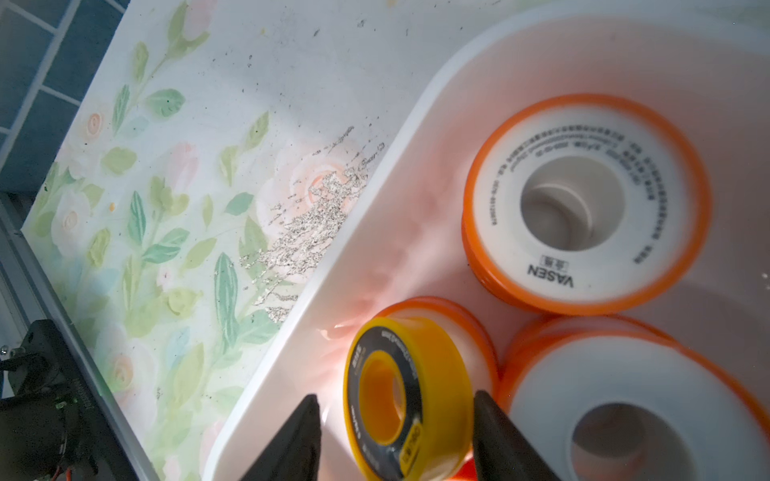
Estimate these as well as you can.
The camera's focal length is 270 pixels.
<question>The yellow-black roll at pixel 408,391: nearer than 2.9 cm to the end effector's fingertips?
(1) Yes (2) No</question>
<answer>1</answer>
